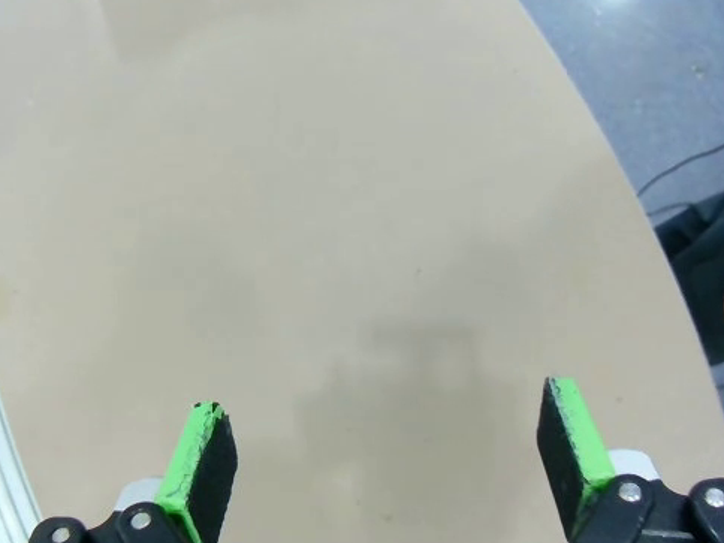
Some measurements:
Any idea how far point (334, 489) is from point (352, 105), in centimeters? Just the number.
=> 32.6
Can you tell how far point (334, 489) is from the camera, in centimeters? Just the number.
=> 40.8
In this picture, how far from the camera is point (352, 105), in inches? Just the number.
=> 18.2
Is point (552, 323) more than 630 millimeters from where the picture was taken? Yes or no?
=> no
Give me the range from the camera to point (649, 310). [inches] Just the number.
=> 17.2
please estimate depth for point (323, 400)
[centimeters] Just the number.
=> 42.0
